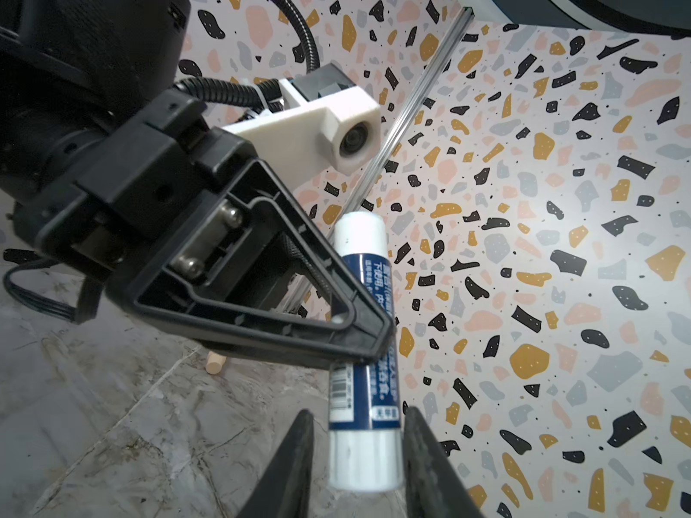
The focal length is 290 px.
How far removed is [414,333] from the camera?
2.245 ft

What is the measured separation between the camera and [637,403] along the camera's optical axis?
0.427 m

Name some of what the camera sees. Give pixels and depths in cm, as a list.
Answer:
- blue-and-white glue stick (365, 268): 11.2 cm

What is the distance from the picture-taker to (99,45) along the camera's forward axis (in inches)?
4.99

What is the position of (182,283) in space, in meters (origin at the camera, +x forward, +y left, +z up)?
(0.095, 0.051, -0.007)

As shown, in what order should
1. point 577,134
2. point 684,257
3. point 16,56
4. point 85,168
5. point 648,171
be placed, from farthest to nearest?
1. point 577,134
2. point 648,171
3. point 684,257
4. point 16,56
5. point 85,168

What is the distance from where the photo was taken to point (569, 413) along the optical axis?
1.555 ft

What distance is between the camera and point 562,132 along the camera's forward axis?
1.953 ft

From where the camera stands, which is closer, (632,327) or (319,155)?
(319,155)

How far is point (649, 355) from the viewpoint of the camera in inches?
17.00

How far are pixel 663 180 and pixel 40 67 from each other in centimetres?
76.3

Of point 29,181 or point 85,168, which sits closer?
point 85,168

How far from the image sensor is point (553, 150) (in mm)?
597

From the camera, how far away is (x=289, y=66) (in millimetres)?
645

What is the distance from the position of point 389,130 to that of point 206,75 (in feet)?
1.597

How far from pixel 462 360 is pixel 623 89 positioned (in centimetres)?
60.0

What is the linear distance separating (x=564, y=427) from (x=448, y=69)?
84.6 cm

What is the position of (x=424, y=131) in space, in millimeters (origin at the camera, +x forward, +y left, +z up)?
(814, -225, 339)
